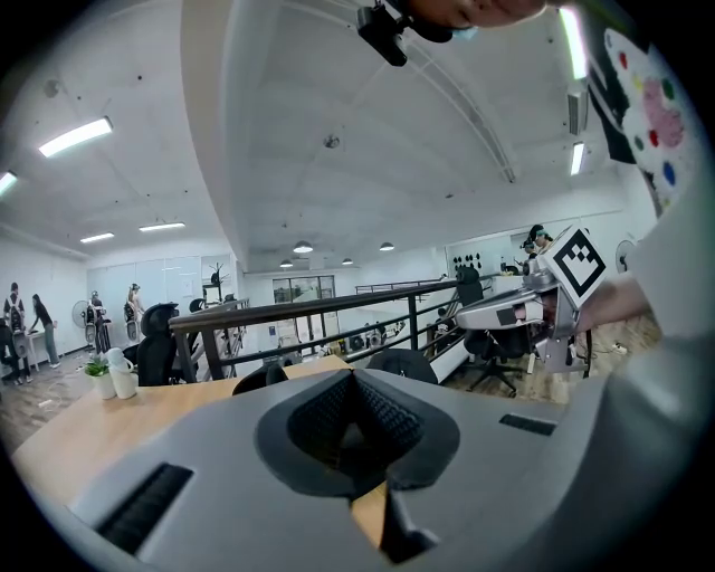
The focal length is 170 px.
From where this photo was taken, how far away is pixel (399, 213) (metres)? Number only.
5.751

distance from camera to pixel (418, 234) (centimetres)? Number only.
664.9

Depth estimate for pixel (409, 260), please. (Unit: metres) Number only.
7.744

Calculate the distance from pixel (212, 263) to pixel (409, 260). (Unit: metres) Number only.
7.763

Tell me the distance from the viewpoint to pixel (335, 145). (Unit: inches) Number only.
73.3

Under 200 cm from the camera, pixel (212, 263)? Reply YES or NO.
NO

